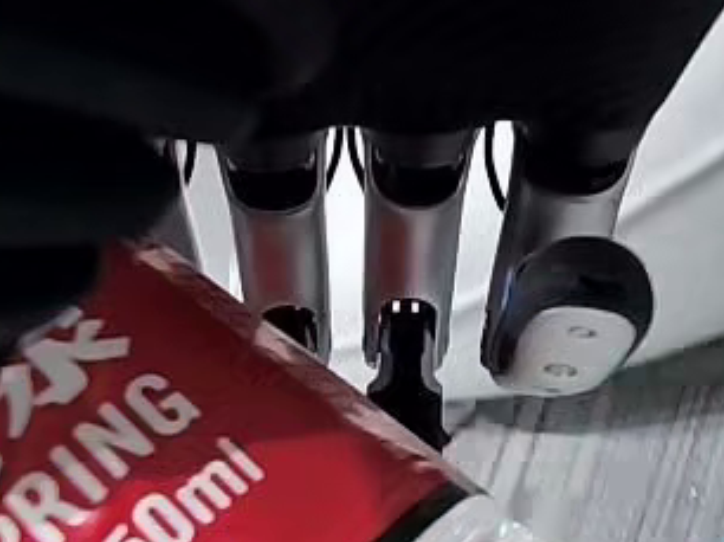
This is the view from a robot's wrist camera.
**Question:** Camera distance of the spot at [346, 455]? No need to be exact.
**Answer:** About 7 cm.

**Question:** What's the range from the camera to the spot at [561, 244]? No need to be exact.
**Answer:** About 12 cm.

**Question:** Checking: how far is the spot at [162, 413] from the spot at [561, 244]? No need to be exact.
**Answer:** About 7 cm.

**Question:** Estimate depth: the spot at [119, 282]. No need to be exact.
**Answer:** About 8 cm.

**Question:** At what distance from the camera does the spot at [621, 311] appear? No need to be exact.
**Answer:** About 11 cm.

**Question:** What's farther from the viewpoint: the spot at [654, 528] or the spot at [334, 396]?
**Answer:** The spot at [654, 528].

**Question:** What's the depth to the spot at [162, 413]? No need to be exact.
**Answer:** About 7 cm.

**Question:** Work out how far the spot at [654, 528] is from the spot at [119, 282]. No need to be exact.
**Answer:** About 62 cm.

